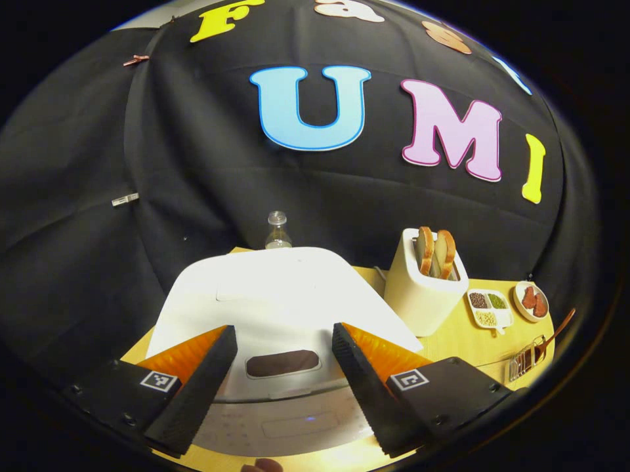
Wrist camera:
In terms of distance from the camera, does pixel (399,117) exceed pixel (316,220)?
1: No
2: Yes
1

In terms of distance from the camera, does pixel (380,343) exceed pixel (380,120)?
1: No
2: Yes
1

In terms of distance from the camera, does pixel (207,375) exceed pixel (449,290)?
1: No
2: Yes
1

What is the distance between the camera and pixel (380,251)?
1: 41 cm
2: 63 cm
3: 27 cm
4: 95 cm
2

